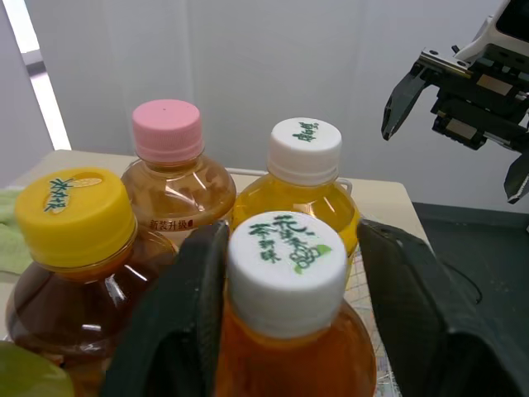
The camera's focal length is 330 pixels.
If the yellow-capped bottle seen at 72,301 tows the pink-capped bottle seen at 180,192 behind it, which way is the pair heading in the image, right or left?
1. right
2. left

2.

After rotating the image 360 degrees, is the yellow-capped bottle seen at 72,301 on the right or left of the pink-capped bottle seen at 180,192?
1. left
2. right

1.

From the middle of the image, which direction, right or left, should a sideways sweep go so that it reaches the border having never met the green cloth seen at 15,258?
1. right
2. left

1.

If a crop mistakenly cut the green cloth seen at 15,258 out of the photo, which half was kept, right or left?
1. left
2. right

2.

